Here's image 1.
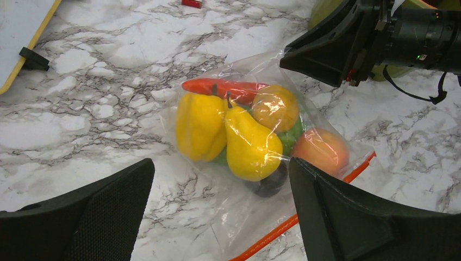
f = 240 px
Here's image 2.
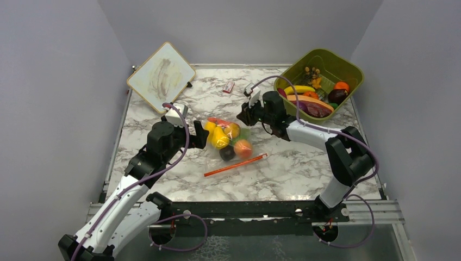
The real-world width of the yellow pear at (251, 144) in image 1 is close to 7cm.
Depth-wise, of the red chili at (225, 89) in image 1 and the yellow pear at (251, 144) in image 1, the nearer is the yellow pear.
